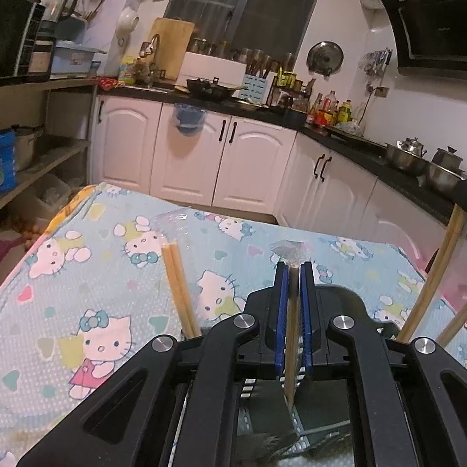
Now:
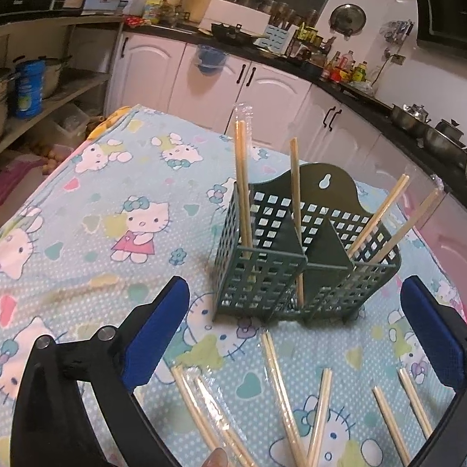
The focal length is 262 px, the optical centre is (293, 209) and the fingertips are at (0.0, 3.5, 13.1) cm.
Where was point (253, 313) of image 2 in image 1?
[245, 458]
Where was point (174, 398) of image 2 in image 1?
out of view
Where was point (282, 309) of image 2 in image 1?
[280, 452]
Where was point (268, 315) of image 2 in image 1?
[266, 458]
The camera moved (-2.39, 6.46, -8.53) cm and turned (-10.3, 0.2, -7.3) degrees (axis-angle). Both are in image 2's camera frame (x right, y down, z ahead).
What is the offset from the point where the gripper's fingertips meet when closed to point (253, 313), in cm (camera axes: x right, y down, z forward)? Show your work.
Same point in image 1: (245, 458)
Lens distortion: too large to triangulate
Depth ≈ 25.9 cm
Right of the camera ≈ -4.2 cm
Down from the camera ≈ 11.0 cm
From the fingertips = (right, down, depth) - fingertips = (-4.2, 11.0, 25.9) - (0.0, 3.5, 13.1) = (-4.2, 7.5, 12.8) cm
Is that point where the fingertips would close? no
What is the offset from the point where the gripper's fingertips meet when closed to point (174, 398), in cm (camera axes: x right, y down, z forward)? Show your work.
Same point in image 1: out of view, so can't triangulate
Depth ≈ 15.9 cm
Right of the camera ≈ -9.9 cm
Down from the camera ≈ 15.8 cm
From the fingertips = (right, down, depth) - fingertips = (-9.9, 15.8, 15.9) - (0.0, 3.5, 13.1) = (-9.9, 12.3, 2.8) cm
Is that point where the fingertips would close? no
